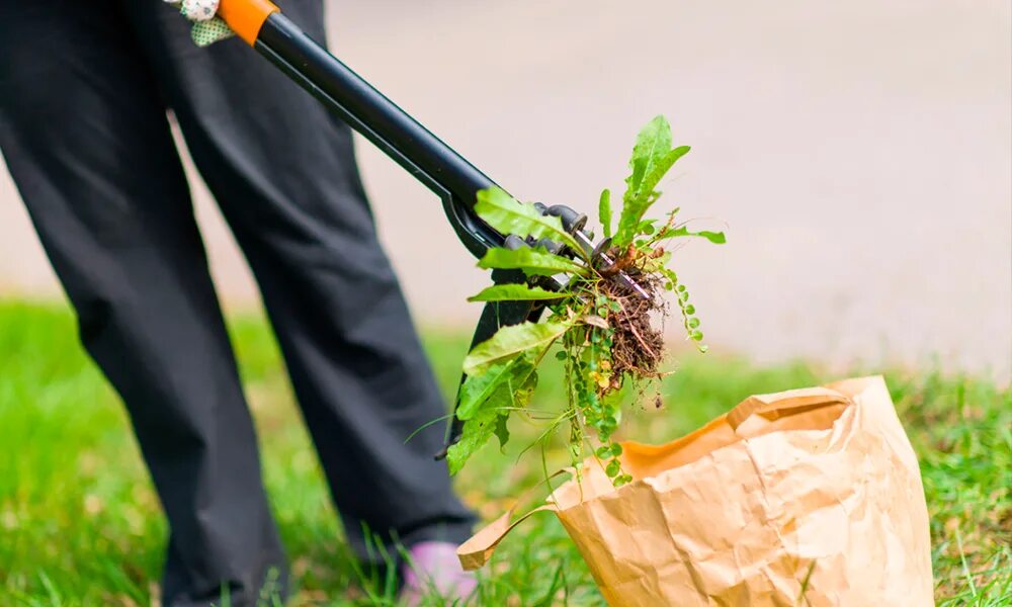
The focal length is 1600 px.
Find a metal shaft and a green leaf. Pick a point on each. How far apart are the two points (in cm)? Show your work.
Metal shaft: pixel (383, 126), depth ≈ 170.6 cm
Green leaf: pixel (646, 176), depth ≈ 159.9 cm
Offset across the image ≈ 27.7 cm
Depth offset = 170.6 - 159.9 = 10.7 cm
Distance = √(offset across the image² + depth offset²) = √(27.7² + 10.7²) = 29.7 cm
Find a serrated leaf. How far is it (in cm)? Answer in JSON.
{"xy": [520, 218], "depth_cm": 158.1}
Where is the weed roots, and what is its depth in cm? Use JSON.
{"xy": [636, 327], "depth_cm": 159.3}
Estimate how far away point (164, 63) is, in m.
1.93
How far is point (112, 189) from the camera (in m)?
2.01
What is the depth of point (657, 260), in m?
1.62
